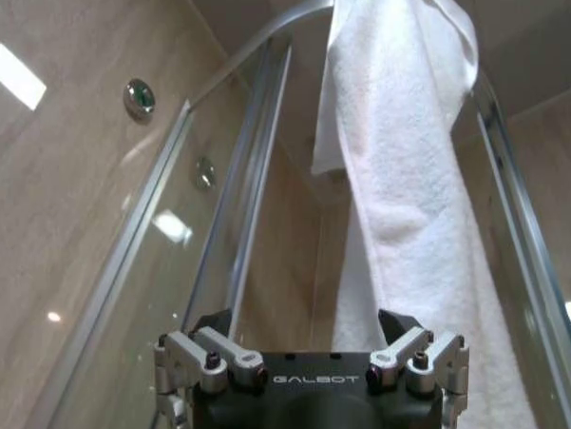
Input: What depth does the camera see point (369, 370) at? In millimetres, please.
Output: 119 mm
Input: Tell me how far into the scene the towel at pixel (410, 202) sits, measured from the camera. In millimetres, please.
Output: 332 mm
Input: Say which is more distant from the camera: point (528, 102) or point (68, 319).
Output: point (528, 102)
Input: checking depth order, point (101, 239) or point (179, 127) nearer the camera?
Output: point (101, 239)
